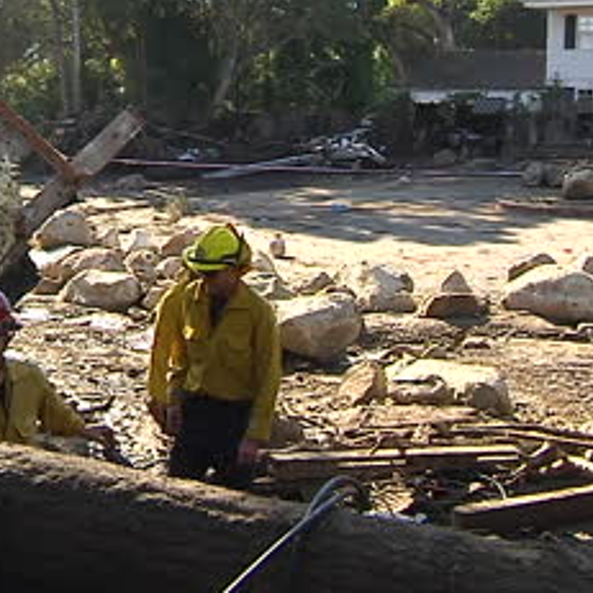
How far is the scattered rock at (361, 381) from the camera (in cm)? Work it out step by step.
Edge pixels: (338, 386), (387, 386)
Actual size ≈ 33.3 cm
Size in pixels = 387 - 338 = 49 px
Focal length ≈ 1210 px
Distance from the camera = focal length · actual size / size in pixels = 1210 · 33.3 / 49 = 822.3 cm
